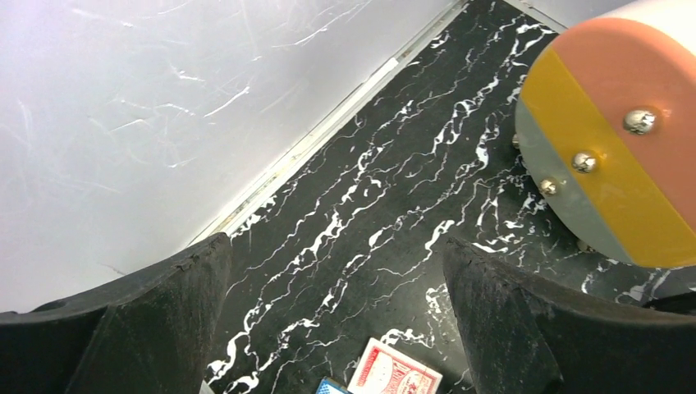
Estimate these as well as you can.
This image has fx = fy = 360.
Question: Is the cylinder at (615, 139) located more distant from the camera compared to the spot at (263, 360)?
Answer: No

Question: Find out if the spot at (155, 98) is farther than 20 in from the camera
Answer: No

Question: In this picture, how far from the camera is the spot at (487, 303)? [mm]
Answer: ~104 mm

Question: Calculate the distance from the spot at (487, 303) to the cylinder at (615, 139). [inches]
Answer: ~11.3 in

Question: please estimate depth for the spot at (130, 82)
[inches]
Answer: ~11.4 in

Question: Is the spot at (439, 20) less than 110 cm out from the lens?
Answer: Yes

